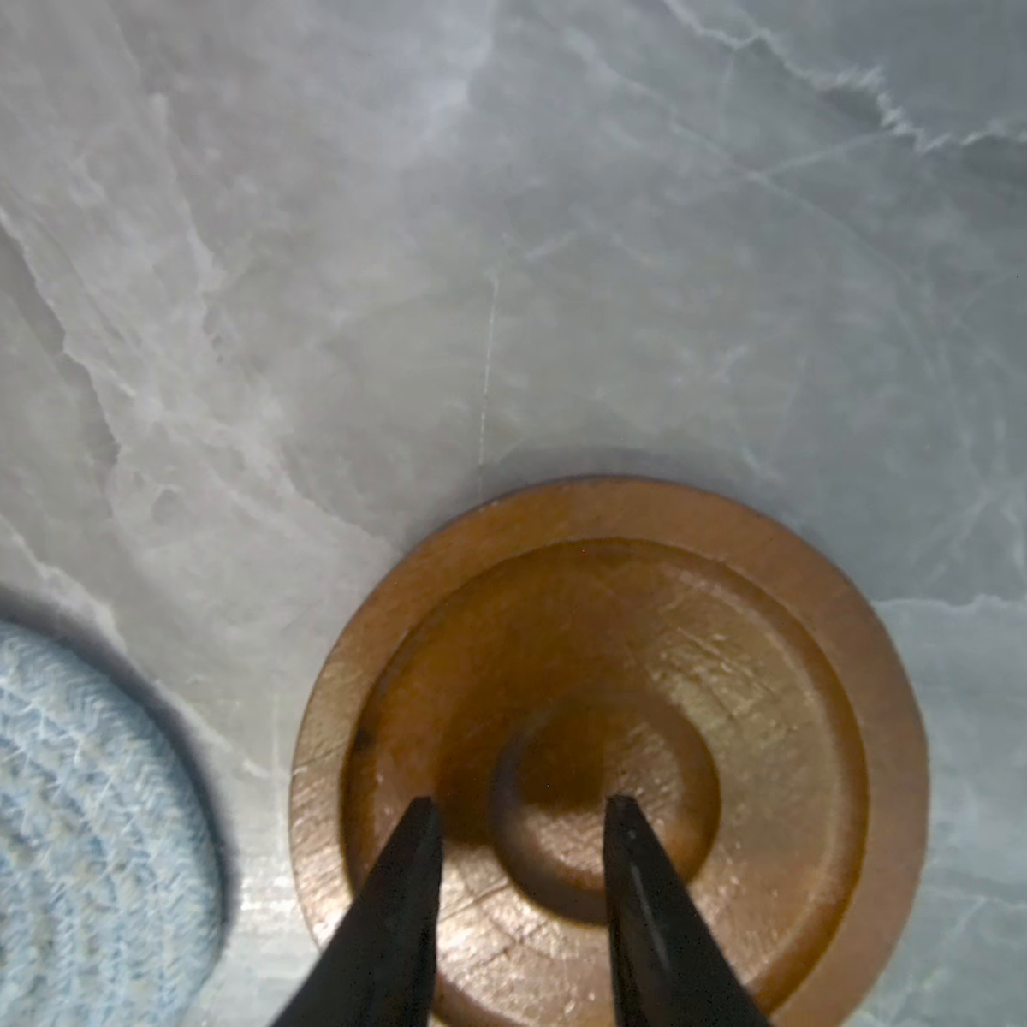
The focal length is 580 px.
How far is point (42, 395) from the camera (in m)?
0.104
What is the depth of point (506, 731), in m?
0.102
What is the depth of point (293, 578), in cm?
10.7
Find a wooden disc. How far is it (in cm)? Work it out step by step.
Location: (612, 639)
Edge pixels: (296, 752), (926, 752)
Apparent size = 926 - 296 = 630 px
True size ~ 10.9 cm
Distance from the camera = focal length * true size / apparent size = 580 * 10.9 / 630 = 10.0 cm
